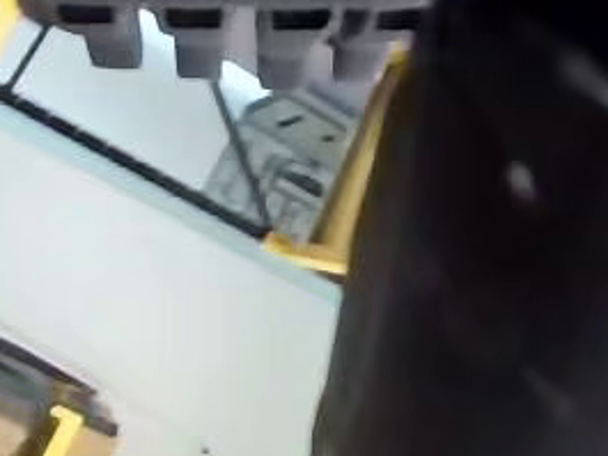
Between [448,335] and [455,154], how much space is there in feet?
0.049

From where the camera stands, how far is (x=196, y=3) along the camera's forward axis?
0.236ft

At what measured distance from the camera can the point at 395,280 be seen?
0.208 feet

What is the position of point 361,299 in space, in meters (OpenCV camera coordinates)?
(0.006, 0.007, 0.070)

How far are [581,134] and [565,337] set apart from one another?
0.050ft

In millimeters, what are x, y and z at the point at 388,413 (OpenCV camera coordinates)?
(7, 16, 65)

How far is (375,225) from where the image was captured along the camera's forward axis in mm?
68

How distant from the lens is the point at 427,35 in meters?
0.059

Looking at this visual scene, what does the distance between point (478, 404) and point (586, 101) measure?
0.083ft

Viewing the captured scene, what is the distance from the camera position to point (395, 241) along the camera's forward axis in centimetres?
6.3

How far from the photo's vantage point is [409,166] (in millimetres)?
62

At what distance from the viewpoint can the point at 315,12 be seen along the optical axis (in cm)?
9.0

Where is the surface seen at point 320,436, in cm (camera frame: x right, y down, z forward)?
(0.2, 2.2, 7.9)

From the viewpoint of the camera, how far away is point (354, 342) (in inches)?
2.78

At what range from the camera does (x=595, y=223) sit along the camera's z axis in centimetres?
5.2
